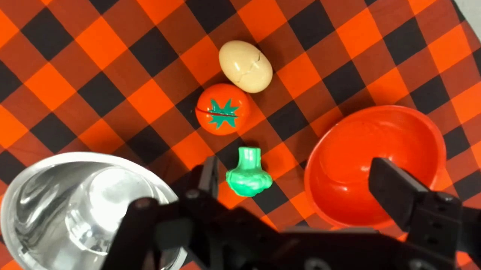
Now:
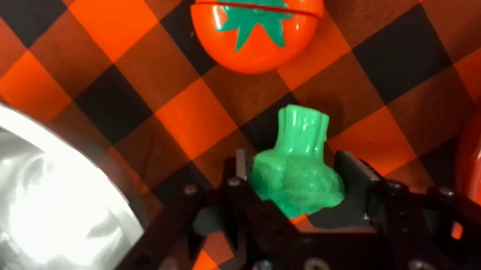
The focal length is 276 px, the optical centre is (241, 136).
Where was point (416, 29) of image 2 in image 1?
[293, 110]
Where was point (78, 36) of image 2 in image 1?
[130, 111]
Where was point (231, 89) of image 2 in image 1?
[211, 135]
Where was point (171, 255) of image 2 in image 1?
on the gripper
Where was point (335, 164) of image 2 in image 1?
[262, 169]
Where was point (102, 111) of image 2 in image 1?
[142, 148]
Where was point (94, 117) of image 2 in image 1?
[137, 150]
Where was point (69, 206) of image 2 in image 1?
[123, 198]
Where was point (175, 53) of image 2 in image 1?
[182, 119]
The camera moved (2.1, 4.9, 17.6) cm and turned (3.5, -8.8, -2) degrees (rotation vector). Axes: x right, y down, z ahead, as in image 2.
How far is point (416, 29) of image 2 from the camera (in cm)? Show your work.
Same point in image 1: (293, 110)
Lens distortion: small
Corrected for the turn = (293, 110) rotated by (-3.5, 8.8, 2) degrees = (339, 129)
Disparity in y = 129 - 29 = 100 px
Pixels from centre = 129 - 136 = -7 px
Depth = (focal length * move down - pixels from centre * move ahead) / disparity = (276 * 4.9 - (-7) * 17.6) / 100 = (1352.4 - (-123.2)) / 100 = 1475.6 / 100 = 14.8 cm
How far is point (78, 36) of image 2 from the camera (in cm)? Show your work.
Same point in image 1: (130, 111)
Lens distortion: small
Corrected for the turn = (130, 111) rotated by (-3.5, 8.8, 2) degrees = (178, 126)
Disparity in x = 178 - 78 = 100 px
Pixels from centre = 178 - 241 = -63 px
Depth = (focal length * move right - pixels from centre * move ahead) / disparity = (276 * 2.1 - (-63) * 17.6) / 100 = (579.6 - (-1108.8)) / 100 = 1688.4 / 100 = 16.9 cm
